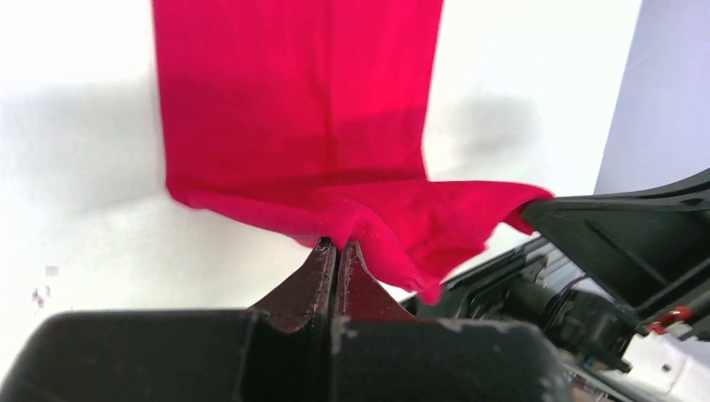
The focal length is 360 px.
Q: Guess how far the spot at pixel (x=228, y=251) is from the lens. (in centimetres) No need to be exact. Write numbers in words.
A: twenty-five centimetres
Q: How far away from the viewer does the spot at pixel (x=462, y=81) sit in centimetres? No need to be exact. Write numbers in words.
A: thirty-five centimetres
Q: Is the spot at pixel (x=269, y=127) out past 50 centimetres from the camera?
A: no
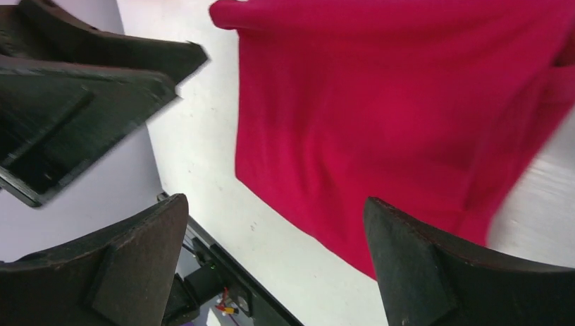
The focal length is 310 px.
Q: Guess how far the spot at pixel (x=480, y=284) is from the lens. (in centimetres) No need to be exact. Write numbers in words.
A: six centimetres
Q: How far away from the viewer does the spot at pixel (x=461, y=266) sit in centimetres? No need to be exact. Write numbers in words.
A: seven centimetres
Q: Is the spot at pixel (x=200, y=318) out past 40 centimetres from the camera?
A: yes
